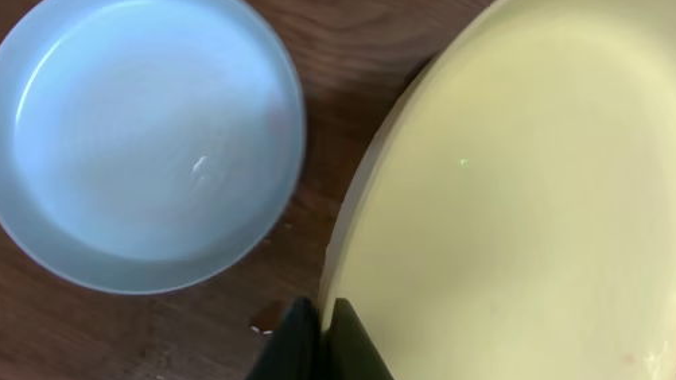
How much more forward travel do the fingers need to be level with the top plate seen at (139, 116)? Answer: 7.1 in
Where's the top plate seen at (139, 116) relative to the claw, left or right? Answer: left
